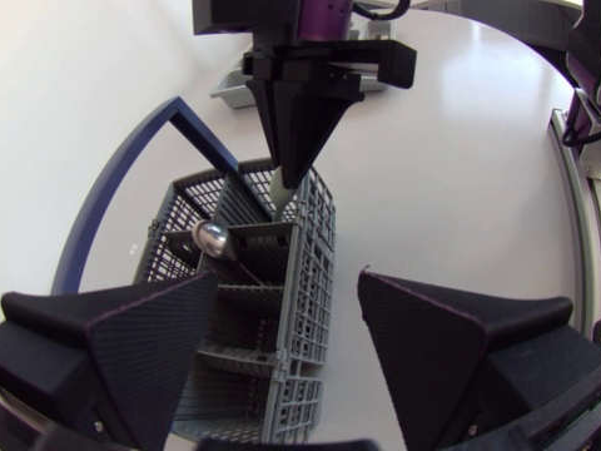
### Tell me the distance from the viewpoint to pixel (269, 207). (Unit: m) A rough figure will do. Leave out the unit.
0.29

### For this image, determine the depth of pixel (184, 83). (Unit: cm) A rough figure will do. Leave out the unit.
76

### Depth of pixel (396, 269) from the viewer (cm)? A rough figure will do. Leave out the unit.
27

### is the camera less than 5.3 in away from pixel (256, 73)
No

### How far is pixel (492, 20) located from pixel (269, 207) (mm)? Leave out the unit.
2233

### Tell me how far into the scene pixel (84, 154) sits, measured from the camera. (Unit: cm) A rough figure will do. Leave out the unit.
53

